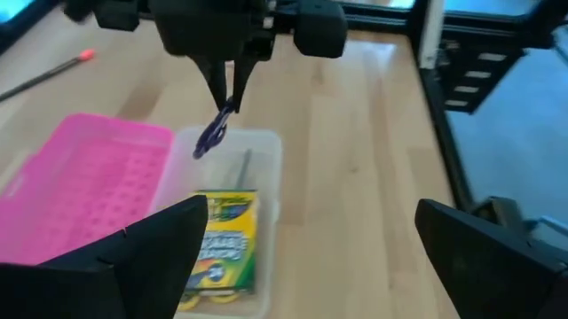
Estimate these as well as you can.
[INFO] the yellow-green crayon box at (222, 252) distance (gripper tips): 7.4 inches
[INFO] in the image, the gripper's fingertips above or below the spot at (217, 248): above
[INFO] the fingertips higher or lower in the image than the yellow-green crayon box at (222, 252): higher
